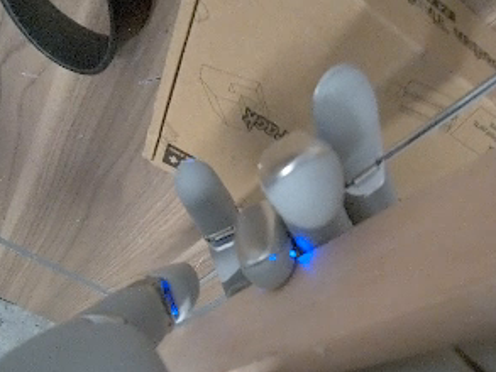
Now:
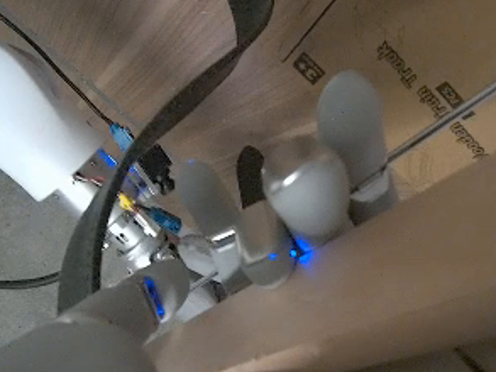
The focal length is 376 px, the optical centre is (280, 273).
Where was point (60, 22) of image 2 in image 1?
out of view
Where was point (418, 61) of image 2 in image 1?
[288, 118]
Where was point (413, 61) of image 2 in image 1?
[283, 120]
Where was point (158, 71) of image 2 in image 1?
[57, 207]
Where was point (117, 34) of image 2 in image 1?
[4, 180]
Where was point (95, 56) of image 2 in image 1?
out of view
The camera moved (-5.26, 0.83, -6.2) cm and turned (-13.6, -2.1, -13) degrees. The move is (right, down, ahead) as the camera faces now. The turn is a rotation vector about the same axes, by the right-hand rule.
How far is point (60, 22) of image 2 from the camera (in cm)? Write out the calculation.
Same point in image 1: out of view, so can't triangulate
Estimated depth ≈ 45.0 cm
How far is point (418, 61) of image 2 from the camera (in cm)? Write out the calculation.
Same point in image 1: (288, 118)
Lens distortion: small, but non-square pixels can throw off triangulation
Estimated depth ≈ 23.7 cm
